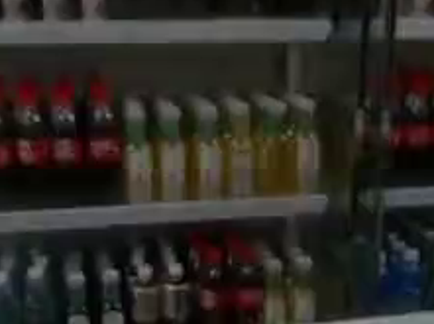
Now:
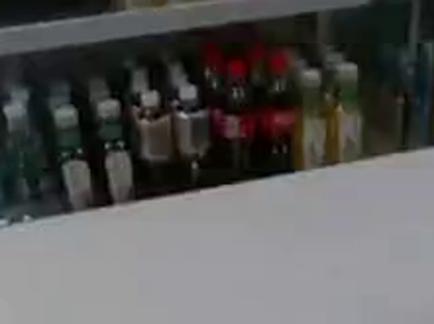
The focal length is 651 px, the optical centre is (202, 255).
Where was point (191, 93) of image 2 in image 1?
[177, 269]
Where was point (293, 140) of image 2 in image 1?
[258, 314]
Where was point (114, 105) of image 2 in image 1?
[116, 273]
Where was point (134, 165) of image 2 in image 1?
[126, 323]
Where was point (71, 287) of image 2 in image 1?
out of view
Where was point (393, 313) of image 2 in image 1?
out of view
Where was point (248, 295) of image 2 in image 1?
out of view
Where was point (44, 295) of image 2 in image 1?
out of view
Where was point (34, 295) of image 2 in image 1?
out of view
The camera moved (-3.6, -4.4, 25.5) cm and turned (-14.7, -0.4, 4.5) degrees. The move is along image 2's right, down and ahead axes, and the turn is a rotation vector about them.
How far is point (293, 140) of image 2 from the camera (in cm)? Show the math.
Match in image 1: (258, 314)
Lens distortion: small
Without the rotation = (258, 314) rotated by (14.7, 0.4, -4.5) degrees = (261, 141)
Parallax in x = 261 - 293 = -32 px
Pixels from centre = 261 - 202 = 59 px
Depth = (focal length * move right - pixels from centre * move ahead) / parallax = (651 * (-3.6) - 59 * 25.5) / (-32) = (-2343.6 - 1504.5) / (-32) = -3848.1 / (-32) = 120.3 cm
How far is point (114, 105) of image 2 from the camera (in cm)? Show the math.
Match in image 1: (116, 273)
Lens distortion: small
Without the rotation = (116, 273) rotated by (14.7, 0.4, -4.5) degrees = (114, 110)
Parallax in y = 110 - 105 = 5 px, too small to triangulate
Depth by eye ≈ 110.0 cm
